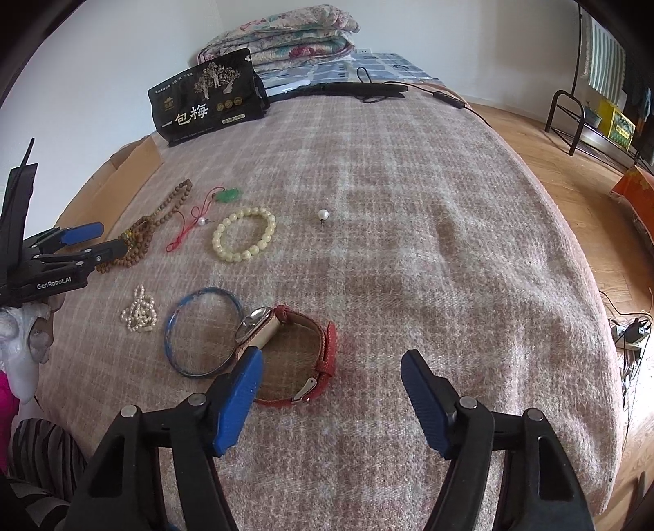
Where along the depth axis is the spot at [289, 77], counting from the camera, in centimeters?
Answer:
About 67.4 cm.
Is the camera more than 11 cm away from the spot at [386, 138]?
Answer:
Yes.
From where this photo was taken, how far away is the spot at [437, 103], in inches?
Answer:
About 13.7 in.
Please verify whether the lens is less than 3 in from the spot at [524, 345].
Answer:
No.
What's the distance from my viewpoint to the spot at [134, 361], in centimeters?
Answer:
About 15.5 cm.
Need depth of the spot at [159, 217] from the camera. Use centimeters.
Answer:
About 24.9 cm.
